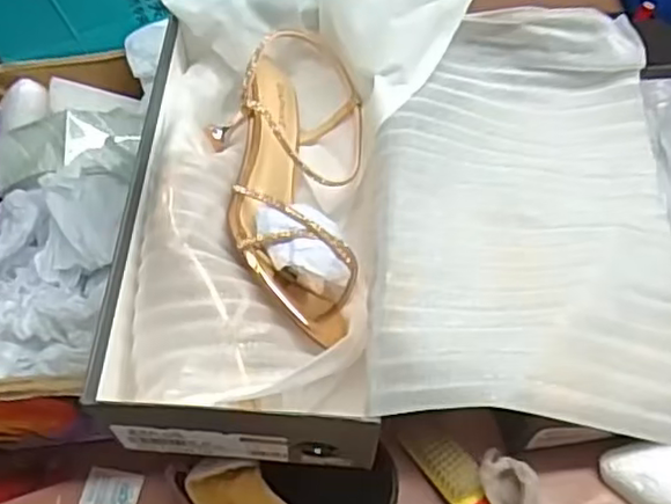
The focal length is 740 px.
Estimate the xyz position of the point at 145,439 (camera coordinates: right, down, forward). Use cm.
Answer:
(-11.0, 10.9, 42.2)

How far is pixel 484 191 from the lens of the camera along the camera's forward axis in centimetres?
43.5

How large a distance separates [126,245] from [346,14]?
202 millimetres

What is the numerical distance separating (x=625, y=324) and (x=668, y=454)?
22.1 centimetres

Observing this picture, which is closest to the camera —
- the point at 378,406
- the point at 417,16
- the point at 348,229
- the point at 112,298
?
the point at 378,406

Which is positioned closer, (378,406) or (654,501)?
(378,406)

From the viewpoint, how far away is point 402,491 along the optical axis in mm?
576

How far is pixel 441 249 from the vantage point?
1.379 feet

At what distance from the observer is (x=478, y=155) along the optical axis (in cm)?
45.5

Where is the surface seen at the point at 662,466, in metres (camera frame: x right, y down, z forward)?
(0.239, 0.157, 0.561)

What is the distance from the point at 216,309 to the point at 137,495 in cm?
23.2

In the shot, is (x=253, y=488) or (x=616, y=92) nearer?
(x=616, y=92)

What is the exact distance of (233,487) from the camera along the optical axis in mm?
564

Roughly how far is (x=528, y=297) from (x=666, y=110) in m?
0.407

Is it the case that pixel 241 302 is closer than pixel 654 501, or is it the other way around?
pixel 241 302

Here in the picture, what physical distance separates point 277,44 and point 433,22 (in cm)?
12.2

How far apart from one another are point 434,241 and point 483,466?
0.731 ft

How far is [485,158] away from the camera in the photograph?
1.486ft

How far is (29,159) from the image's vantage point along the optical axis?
58.7cm

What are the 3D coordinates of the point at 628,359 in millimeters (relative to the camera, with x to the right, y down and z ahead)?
(150, 55, 391)

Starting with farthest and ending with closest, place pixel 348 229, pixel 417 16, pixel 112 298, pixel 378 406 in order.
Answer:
pixel 348 229 → pixel 417 16 → pixel 112 298 → pixel 378 406

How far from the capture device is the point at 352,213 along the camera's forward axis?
0.514 metres

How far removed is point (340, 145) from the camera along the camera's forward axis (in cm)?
52.9
